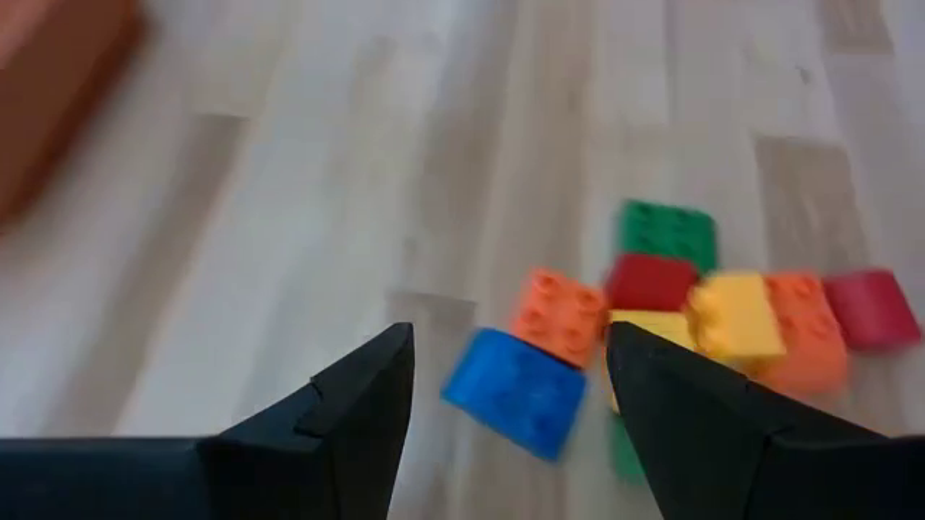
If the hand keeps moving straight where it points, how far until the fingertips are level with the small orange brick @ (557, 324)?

6.9 cm

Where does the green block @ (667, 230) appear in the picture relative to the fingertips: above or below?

above

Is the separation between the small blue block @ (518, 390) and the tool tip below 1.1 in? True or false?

false

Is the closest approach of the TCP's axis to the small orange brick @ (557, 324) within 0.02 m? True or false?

false

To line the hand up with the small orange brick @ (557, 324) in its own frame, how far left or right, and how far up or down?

right: 2.5 cm, down: 3.0 cm

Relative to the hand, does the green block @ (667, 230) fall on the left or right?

right

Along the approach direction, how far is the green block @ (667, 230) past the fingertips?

9.6 cm

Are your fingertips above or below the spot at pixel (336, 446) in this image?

above

